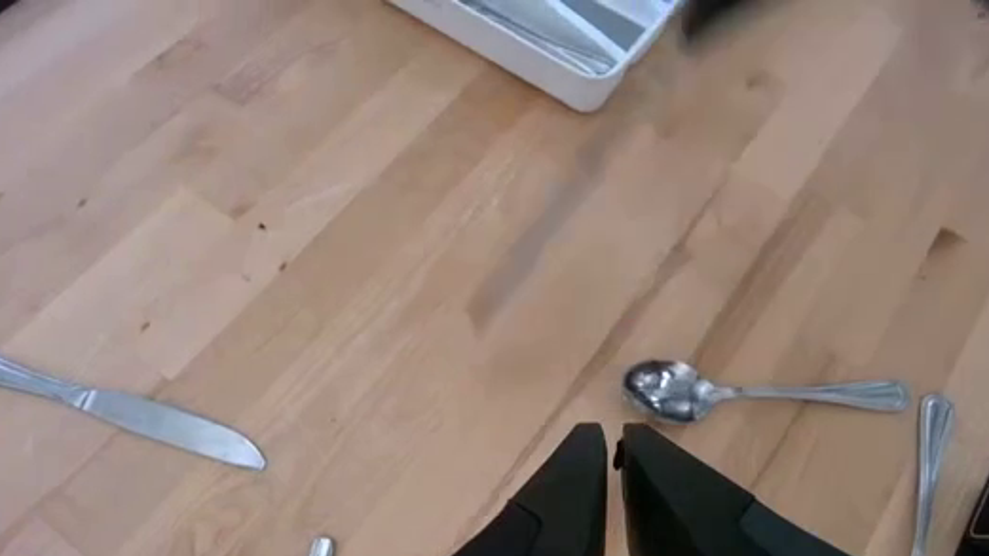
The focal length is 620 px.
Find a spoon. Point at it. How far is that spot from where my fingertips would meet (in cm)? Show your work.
Where the fingertips would meet: at (606, 454), depth ≈ 11.0 cm
Spoon: at (669, 391), depth ≈ 35.2 cm
Forward = object depth − fingertip depth = 35.2 − 11.0 = 24.2 cm
Right of the fingertips ≈ 5.8 cm
Down from the fingertips ≈ 0.6 cm
Straight-line distance = √(forward² + right² + down²) = √(24.2² + 5.8² + 0.6²) = 24.9 cm
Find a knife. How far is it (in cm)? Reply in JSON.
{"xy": [150, 418], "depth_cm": 34.2}
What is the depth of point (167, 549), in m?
0.321
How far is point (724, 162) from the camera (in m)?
0.427
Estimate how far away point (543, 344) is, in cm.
37.2
